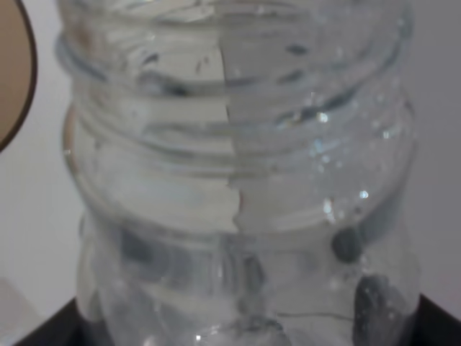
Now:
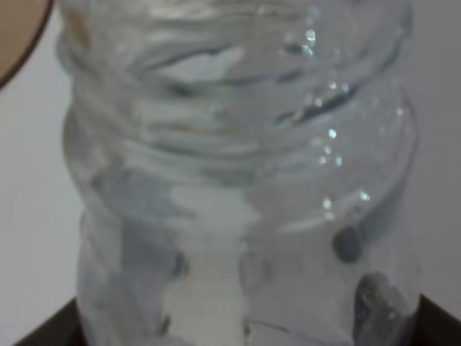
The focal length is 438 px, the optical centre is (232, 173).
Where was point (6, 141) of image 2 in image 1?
[67, 189]
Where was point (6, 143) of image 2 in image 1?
[67, 191]
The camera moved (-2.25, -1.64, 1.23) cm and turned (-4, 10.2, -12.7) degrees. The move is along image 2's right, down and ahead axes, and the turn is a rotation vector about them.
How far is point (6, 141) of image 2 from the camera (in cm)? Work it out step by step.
In image 1: (67, 189)
Lens distortion: small
Without the rotation = (67, 189) rotated by (4, -10.2, 12.7) degrees = (-25, 109)
Parallax in y = 109 - 141 = -32 px
Pixels from centre = 109 - 173 = -64 px
Depth = (focal length * move down - pixels from centre * move ahead) / parallax = (438 * (-1.64) - (-64) * 1.23) / (-32) = (-718.32 - (-78.72)) / (-32) = -639.6 / (-32) = 20.0 cm
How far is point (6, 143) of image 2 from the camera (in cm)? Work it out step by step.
In image 1: (67, 191)
Lens distortion: small
Without the rotation = (67, 191) rotated by (4, -10.2, 12.7) degrees = (-26, 112)
Parallax in x = -26 - 6 = -32 px
Pixels from centre = -26 - 232 = -258 px
Depth = (focal length * move right - pixels from centre * move ahead) / parallax = (438 * (-2.25) - (-258) * 1.23) / (-32) = (-985.5 - (-317.34)) / (-32) = -668.16 / (-32) = 20.9 cm
